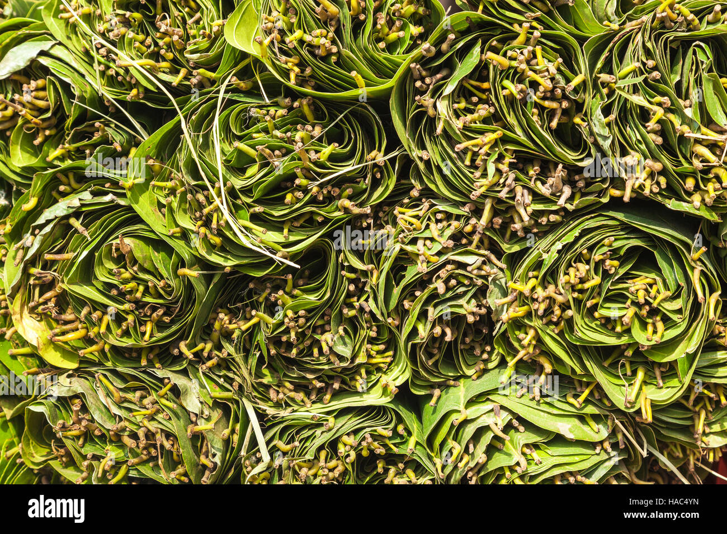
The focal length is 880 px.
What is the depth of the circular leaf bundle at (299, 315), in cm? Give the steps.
Opposite edges: (191, 352), (399, 354)
Physical span ≈ 11.3 cm
Span in pixels = √((399 − 191)² + (354 − 352)²) = 208 px
Depth = focal length × physical span / span in pixels = 880 × 11.3 / 208 = 47.8 cm
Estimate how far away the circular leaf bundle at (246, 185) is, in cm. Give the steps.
Opposite edges: (133, 157), (394, 169)
Physical span ≈ 13.7 cm
Span in pixels = √((394 − 133)² + (169 − 157)²) = 261 px
Depth = focal length × physical span / span in pixels = 880 × 13.7 / 261 = 46.2 cm
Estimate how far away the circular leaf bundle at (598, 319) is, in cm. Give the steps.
Opposite edges: (501, 305), (722, 305)
Physical span ≈ 11.3 cm
Span in pixels = 722 − 501 = 221 px
Depth = focal length × physical span / span in pixels = 880 × 11.3 / 221 = 45.0 cm
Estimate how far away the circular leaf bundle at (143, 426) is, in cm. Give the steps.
Opposite edges: (25, 426), (240, 426)
Physical span ≈ 11.8 cm
Span in pixels = 240 − 25 = 215 px
Depth = focal length × physical span / span in pixels = 880 × 11.8 / 215 = 48.3 cm
